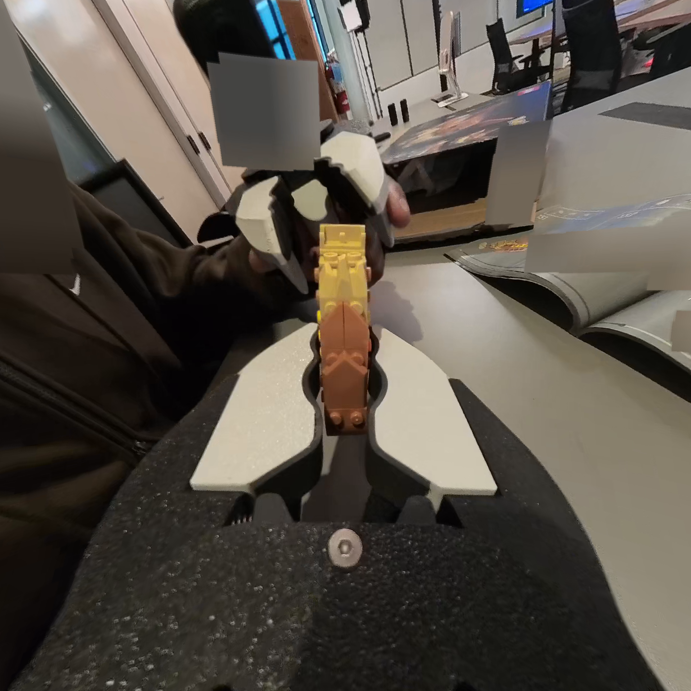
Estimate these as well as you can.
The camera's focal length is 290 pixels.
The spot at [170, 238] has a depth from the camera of 676 mm.
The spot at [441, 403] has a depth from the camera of 86 mm.
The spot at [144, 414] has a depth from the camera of 265 mm.
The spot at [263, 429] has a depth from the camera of 76 mm.
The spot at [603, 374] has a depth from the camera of 174 mm.
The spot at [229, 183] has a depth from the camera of 3157 mm.
